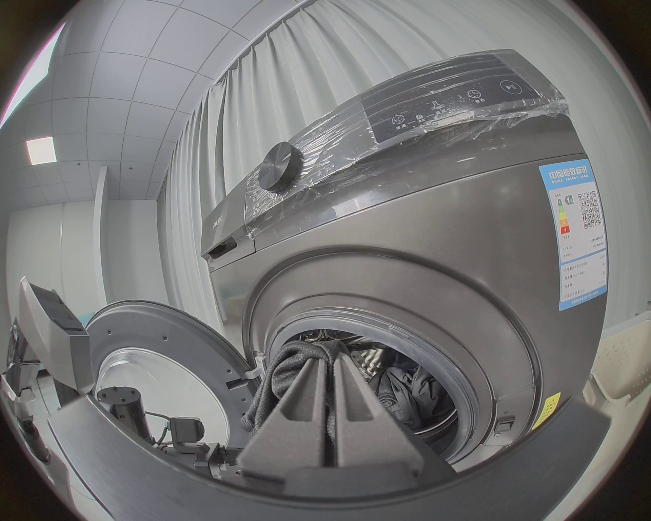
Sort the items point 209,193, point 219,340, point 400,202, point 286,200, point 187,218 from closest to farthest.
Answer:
point 400,202 → point 286,200 → point 219,340 → point 209,193 → point 187,218

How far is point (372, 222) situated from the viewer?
0.472 ft

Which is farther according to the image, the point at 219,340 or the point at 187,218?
the point at 187,218

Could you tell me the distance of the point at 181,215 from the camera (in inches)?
61.84

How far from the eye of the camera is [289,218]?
19.1 centimetres

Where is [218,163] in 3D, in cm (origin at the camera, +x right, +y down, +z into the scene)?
(-84.3, -76.1, 115.0)

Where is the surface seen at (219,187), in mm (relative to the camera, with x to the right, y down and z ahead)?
(-804, -551, 1151)

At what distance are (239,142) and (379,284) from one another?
1398 mm

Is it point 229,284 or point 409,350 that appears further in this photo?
point 229,284

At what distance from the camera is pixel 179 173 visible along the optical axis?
1.621 metres

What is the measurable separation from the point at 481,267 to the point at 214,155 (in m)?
1.677

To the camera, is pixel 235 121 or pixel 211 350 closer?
pixel 211 350

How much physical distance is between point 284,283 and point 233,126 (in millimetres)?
1513

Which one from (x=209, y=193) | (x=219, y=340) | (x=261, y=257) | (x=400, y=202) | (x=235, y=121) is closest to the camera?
(x=400, y=202)

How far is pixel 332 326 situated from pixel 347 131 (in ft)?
0.649

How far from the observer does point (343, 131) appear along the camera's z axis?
0.145 m

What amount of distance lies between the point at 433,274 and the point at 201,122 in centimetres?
220.0

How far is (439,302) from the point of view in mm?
127

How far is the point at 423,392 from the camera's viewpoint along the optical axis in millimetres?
274

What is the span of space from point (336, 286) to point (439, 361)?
12.4 centimetres

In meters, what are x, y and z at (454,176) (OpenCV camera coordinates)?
(0.094, -0.061, 0.103)

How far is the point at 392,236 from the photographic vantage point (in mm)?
137

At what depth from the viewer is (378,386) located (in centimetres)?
33.7
